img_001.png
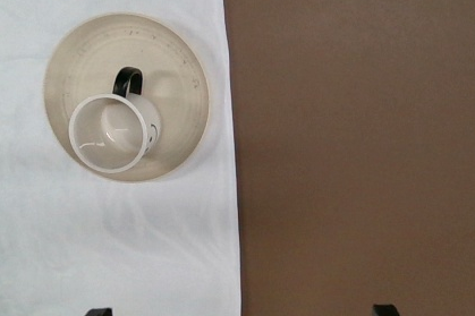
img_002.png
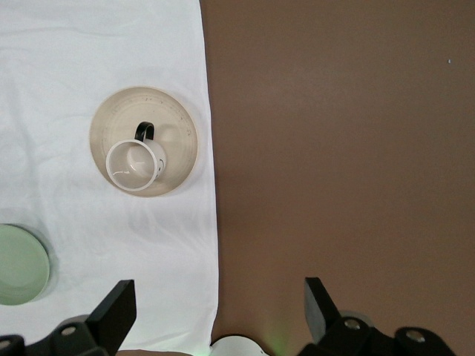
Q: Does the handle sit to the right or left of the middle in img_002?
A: left
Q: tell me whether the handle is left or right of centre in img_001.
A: left
